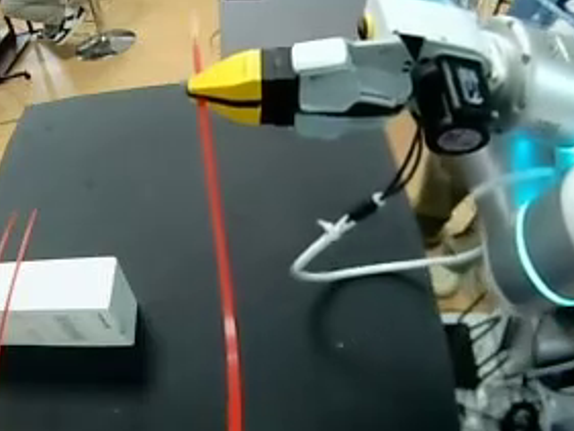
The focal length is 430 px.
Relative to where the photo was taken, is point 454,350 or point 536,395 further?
point 454,350

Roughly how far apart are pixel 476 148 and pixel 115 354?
1.459 feet

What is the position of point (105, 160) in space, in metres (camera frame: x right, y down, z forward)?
(-0.294, -0.102, 0.671)

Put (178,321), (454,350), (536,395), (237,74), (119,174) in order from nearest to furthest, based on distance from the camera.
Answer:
(237,74), (178,321), (119,174), (536,395), (454,350)

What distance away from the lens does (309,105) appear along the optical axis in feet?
0.850

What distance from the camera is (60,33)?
207.9 cm

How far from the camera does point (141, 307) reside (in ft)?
1.688

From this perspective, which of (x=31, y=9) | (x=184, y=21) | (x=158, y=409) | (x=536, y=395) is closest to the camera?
(x=158, y=409)

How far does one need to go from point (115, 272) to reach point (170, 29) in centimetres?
246.2

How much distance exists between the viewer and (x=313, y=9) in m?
1.637

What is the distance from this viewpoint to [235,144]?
70.7 centimetres

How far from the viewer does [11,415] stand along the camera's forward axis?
40.7 cm

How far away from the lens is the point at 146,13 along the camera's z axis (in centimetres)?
264.2

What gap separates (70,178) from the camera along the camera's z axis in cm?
64.4

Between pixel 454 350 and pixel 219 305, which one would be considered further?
pixel 454 350

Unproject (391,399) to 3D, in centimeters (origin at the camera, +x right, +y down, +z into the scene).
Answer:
(12.8, 21.1, 47.0)

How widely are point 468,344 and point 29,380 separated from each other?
1171 mm

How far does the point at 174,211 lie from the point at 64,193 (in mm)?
192

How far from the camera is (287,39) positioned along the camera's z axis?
175.4 cm

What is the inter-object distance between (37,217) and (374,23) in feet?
1.836

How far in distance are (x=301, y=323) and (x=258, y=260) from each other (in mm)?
105

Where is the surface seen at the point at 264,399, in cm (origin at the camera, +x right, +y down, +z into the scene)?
(-2.3, 20.7, 45.8)

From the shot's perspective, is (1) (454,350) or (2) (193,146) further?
(1) (454,350)
